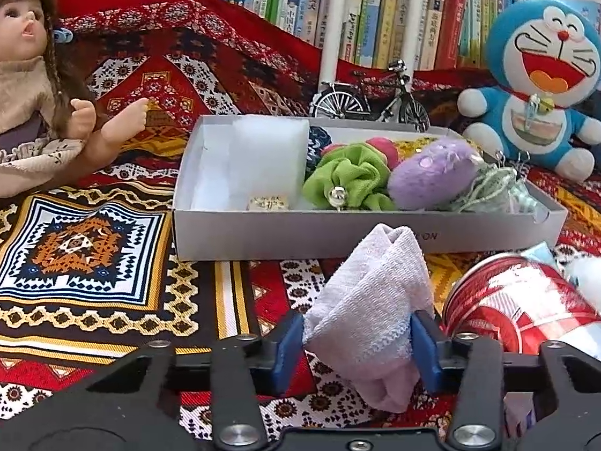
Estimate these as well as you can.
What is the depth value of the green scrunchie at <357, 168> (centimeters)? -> The z-distance from the camera to the green scrunchie at <357, 168> is 27.6 cm.
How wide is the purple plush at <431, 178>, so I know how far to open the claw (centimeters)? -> The breadth of the purple plush at <431, 178> is about 3.9 cm.
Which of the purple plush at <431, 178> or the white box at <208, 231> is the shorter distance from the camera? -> Between the purple plush at <431, 178> and the white box at <208, 231>, the one more in the foreground is the white box.
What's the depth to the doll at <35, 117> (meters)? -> From where the picture was taken, the doll at <35, 117> is about 0.235 m away.
